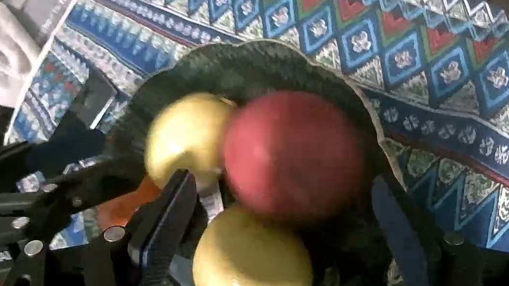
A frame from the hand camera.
**Question:** Grasp planning: width of the red apple at x=294, y=153? Use a full sentence.
**Answer:** A grasp on the red apple at x=294, y=153 requires a jaw opening of about 0.067 m.

**Question:** Camera-to-dark scalloped bowl range? Use a full sentence.
**Answer:** As far as I can tell, the dark scalloped bowl is 0.209 m from the camera.

**Question:** From where this photo was taken, how far away is the yellow apple at x=249, y=270? Use a full sentence.
**Answer:** Measured from the camera, the yellow apple at x=249, y=270 is 0.115 m away.

